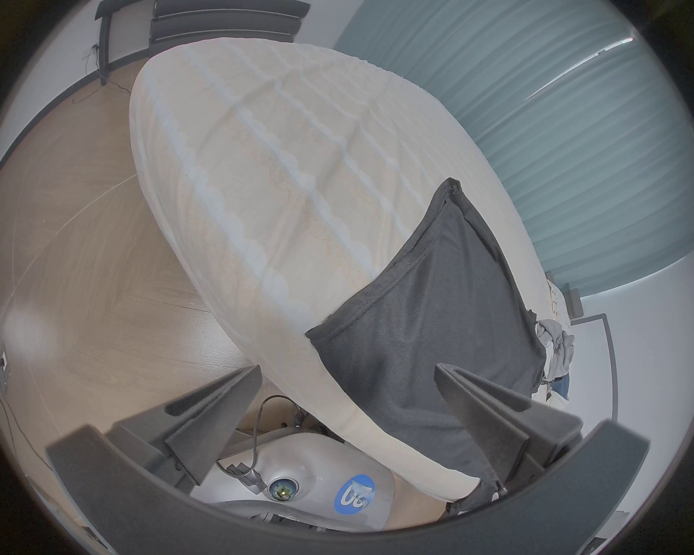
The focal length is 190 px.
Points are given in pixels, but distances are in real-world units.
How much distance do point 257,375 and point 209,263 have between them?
0.321 ft

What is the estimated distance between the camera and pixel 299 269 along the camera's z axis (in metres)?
0.139

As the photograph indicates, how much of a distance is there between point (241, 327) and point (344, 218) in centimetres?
13.2

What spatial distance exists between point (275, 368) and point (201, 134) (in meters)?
0.224

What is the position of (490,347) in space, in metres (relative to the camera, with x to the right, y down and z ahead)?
(0.228, 0.109, 0.242)

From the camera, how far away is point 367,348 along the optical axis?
0.144m

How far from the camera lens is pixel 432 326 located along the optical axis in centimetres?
18.3

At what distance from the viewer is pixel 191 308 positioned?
1.331 feet

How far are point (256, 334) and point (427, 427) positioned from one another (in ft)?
0.613

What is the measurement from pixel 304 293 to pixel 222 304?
0.076 metres

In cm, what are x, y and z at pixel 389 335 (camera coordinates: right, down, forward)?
(3.7, 4.9, 15.5)

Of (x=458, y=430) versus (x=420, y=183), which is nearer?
(x=458, y=430)

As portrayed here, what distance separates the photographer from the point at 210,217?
121 mm

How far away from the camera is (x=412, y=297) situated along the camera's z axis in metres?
0.179

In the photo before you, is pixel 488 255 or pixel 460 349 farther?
pixel 488 255

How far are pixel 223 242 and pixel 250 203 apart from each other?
3.7 centimetres

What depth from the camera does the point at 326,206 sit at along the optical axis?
16.4 centimetres

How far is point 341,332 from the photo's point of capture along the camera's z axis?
5.47 inches

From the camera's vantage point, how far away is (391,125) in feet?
0.944

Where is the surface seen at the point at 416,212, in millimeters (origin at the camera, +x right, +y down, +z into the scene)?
(93, -87, 234)

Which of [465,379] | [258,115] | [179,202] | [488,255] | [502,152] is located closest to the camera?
[465,379]

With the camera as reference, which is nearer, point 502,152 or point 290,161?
point 290,161

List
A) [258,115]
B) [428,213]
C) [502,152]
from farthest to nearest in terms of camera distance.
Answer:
[502,152] → [428,213] → [258,115]
